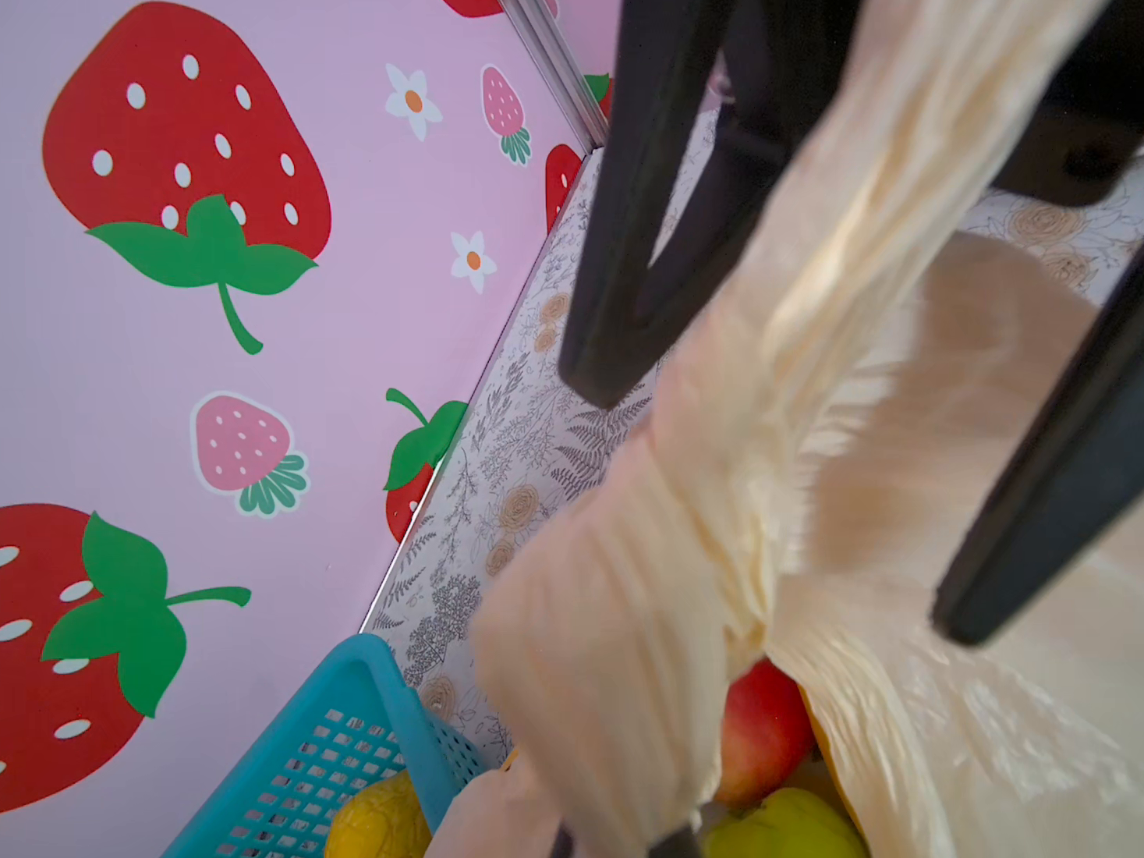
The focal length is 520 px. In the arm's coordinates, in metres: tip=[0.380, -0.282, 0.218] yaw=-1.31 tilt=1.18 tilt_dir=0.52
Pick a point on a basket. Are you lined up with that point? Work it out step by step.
Basket: pixel (355, 729)
Spot straight below the gripper: (622, 732)
Error right in the image ≈ -0.258 m
Error up in the image ≈ 0.037 m
Image right, in the arm's axes = (cos(yaw), sin(yaw)) = (cos(-1.31), sin(-1.31)) = (0.258, -0.966)
Image up, in the arm's axes = (-sin(yaw), cos(yaw)) = (0.966, 0.258)
Move = error right * image right + error up * image up = -0.258 * (0.258, -0.966) + 0.037 * (0.966, 0.258) = (-0.031, 0.259) m
New position = tip + move = (0.380, -0.282) + (-0.031, 0.259) = (0.349, -0.023) m
Distance to move = sqrt((-0.031)^2 + 0.259^2) = 0.261 m
Lined up (within 0.02 m)? 0.261 >= 0.02, so no
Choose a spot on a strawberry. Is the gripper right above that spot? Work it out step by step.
Strawberry: pixel (44, 642)
Spot straight below the gripper: (622, 732)
Error right in the image ≈ -0.425 m
Error up in the image ≈ 0.081 m
Image right, in the arm's axes = (cos(yaw), sin(yaw)) = (cos(-1.31), sin(-1.31)) = (0.258, -0.966)
Image up, in the arm's axes = (-sin(yaw), cos(yaw)) = (0.966, 0.258)
Move = error right * image right + error up * image up = -0.425 * (0.258, -0.966) + 0.081 * (0.966, 0.258) = (-0.031, 0.431) m
New position = tip + move = (0.380, -0.282) + (-0.031, 0.431) = (0.349, 0.149) m
Distance to move = sqrt((-0.031)^2 + 0.431^2) = 0.432 m
Lined up (within 0.02 m)? 0.432 >= 0.02, so no
